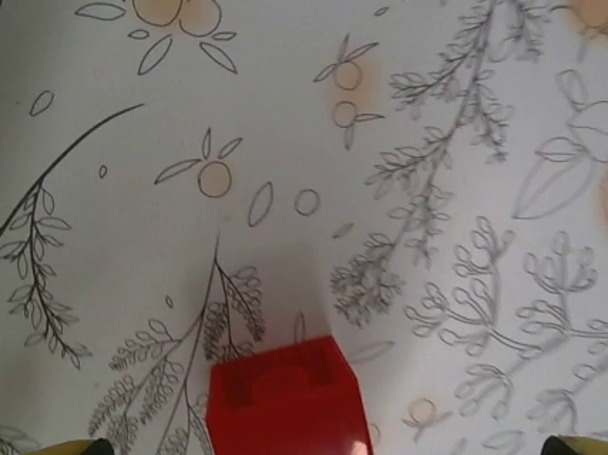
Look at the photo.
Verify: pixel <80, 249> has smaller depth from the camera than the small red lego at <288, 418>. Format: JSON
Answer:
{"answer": false}
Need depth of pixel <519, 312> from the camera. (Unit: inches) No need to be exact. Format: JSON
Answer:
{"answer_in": 6}
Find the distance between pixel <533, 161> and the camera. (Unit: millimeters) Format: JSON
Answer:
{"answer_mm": 142}
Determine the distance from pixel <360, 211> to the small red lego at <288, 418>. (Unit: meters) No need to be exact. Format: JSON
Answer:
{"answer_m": 0.05}
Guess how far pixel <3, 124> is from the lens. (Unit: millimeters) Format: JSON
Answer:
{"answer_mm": 127}
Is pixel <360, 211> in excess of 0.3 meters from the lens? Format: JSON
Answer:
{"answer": false}
